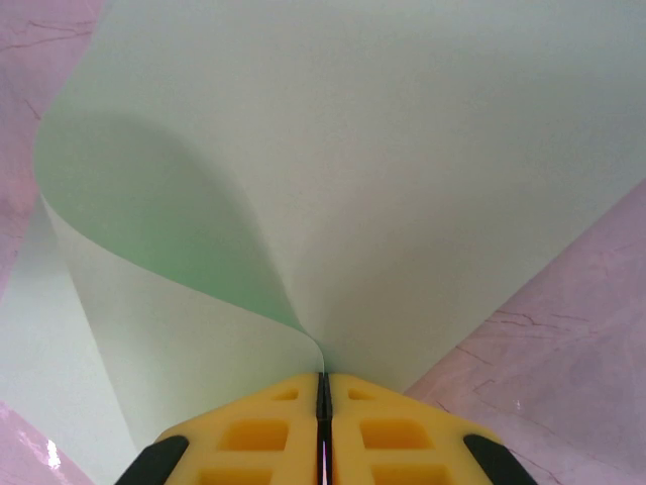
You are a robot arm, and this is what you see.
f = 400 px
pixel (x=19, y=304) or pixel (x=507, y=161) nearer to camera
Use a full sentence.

Of pixel (x=19, y=304) and pixel (x=507, y=161), the shallower in depth is pixel (x=507, y=161).

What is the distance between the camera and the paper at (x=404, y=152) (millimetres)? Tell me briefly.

The scene depth at the paper at (x=404, y=152) is 73 millimeters.

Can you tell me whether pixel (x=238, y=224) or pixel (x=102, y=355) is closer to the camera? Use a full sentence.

Of pixel (x=238, y=224) and pixel (x=102, y=355), the shallower in depth is pixel (x=238, y=224).

